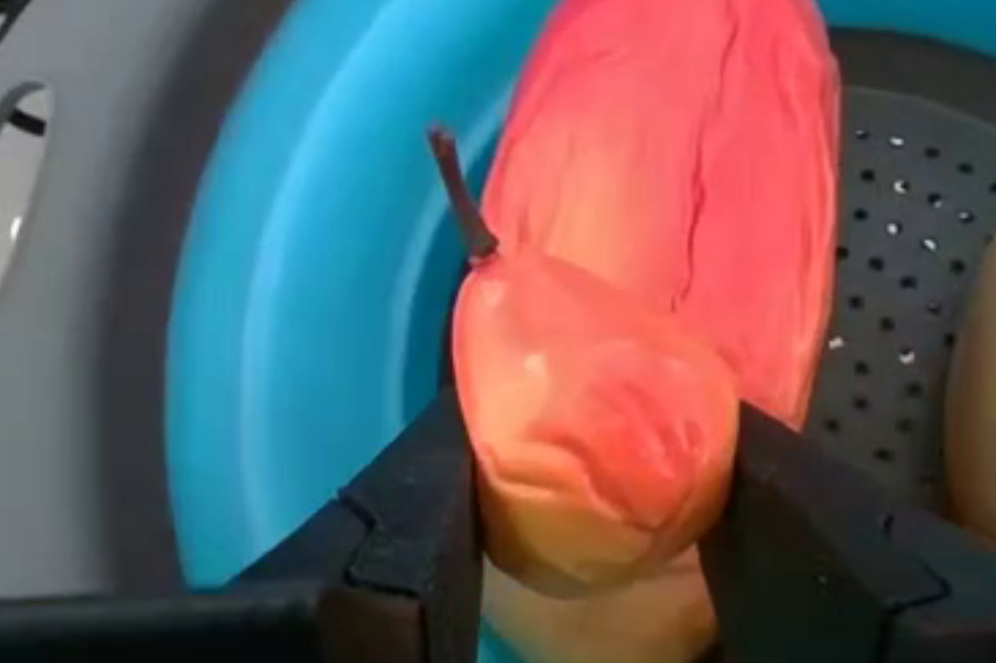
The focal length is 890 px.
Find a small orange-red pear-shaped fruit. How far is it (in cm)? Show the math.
Pixel: (596, 391)
Edge pixels: (457, 371), (682, 330)
Apparent size = √((682 − 457)² + (371 − 330)²) = 229 px
True size ≈ 2.4 cm
Distance = focal length × true size / apparent size = 890 × 2.4 / 229 = 9.3 cm
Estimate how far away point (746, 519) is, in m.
0.08
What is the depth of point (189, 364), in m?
0.12
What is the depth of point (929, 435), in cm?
15.4
